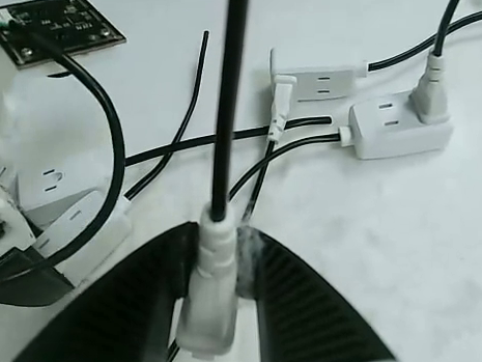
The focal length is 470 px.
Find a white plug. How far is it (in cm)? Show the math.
Position in the image: (207, 317)
Endpoints: (190, 279), (235, 285)
Apparent size = √((235 - 190)² + (285 - 279)²) = 45 px
Actual size ≈ 1.2 cm
Distance = focal length × actual size / apparent size = 470 × 1.2 / 45 = 12.5 cm
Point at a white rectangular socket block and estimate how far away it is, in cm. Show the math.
Position in the image: (388, 130)
Endpoints: (390, 95), (400, 155)
Apparent size = √((400 - 390)² + (155 - 95)²) = 61 px
Actual size ≈ 3.3 cm
Distance = focal length × actual size / apparent size = 470 × 3.3 / 61 = 25.4 cm
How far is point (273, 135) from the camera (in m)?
0.269
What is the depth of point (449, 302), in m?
0.207
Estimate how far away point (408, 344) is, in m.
0.201
